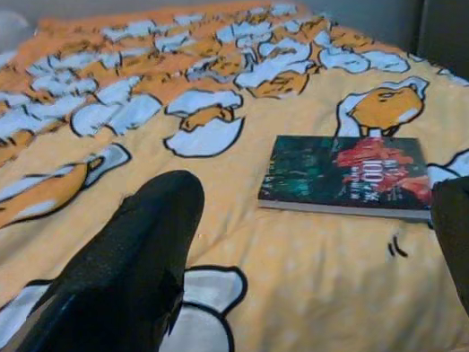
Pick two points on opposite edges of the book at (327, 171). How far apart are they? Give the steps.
Actual size ~ 19.7 cm
Edge pixels: (268, 167), (428, 180)
Apparent size = sqrt((428 - 268)**2 + (180 - 167)**2) = 161 px
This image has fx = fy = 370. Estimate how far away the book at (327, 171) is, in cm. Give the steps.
Depth = focal length * actual size / apparent size = 370 * 19.7 / 161 = 45.3 cm
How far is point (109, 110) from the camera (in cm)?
68.6
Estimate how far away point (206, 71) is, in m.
0.823
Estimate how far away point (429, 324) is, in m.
0.396
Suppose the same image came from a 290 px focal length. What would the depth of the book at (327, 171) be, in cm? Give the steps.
Depth = focal length * actual size / apparent size = 290 * 19.7 / 161 = 35.5 cm
